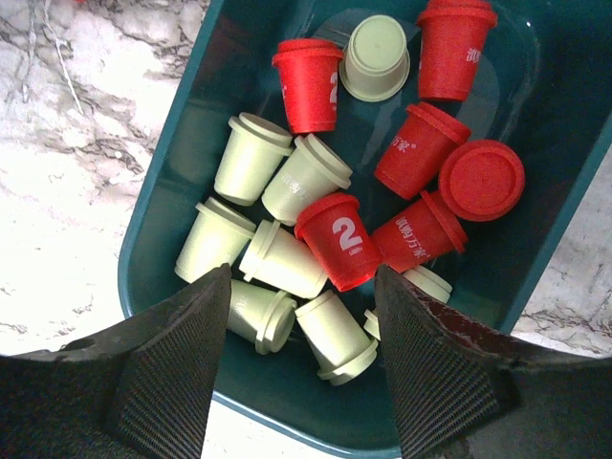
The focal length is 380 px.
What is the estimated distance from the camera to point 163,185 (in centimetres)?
16.8

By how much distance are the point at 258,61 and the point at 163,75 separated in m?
0.066

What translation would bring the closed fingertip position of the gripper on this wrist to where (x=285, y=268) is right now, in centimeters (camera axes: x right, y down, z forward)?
(-0.6, 0.1, 4.4)

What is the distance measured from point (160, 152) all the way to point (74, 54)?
131 mm

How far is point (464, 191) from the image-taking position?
0.550 feet

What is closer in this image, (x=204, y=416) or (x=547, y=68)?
(x=204, y=416)

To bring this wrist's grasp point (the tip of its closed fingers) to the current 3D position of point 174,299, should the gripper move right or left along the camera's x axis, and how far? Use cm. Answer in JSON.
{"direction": "left", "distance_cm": 3.2}

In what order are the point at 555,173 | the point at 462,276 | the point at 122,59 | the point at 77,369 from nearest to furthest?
the point at 77,369, the point at 555,173, the point at 462,276, the point at 122,59

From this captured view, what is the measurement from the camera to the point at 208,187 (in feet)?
0.679

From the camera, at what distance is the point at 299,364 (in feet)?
0.684

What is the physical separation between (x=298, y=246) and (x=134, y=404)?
13.6cm

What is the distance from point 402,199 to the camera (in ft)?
0.694

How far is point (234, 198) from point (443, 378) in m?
0.149

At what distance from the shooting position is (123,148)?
0.757ft

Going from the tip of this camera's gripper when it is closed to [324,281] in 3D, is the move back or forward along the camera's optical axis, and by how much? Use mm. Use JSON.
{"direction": "forward", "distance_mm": 48}

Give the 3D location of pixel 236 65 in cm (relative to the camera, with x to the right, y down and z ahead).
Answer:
(-3.4, -8.0, 18.0)

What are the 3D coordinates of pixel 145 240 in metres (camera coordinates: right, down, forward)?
(-0.075, 0.004, 0.172)

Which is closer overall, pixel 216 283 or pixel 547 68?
pixel 216 283

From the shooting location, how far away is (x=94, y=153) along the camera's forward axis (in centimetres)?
23.3

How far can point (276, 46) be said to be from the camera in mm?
204

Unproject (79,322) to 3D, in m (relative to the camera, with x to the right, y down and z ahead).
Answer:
(-0.150, 0.060, 0.245)

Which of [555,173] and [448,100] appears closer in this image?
[555,173]

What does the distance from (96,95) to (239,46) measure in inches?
4.43

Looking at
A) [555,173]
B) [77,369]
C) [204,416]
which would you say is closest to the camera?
[77,369]

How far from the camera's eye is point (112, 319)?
0.242m

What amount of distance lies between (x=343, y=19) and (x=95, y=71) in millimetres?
153

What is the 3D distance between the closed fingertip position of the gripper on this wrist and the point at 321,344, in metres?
0.062
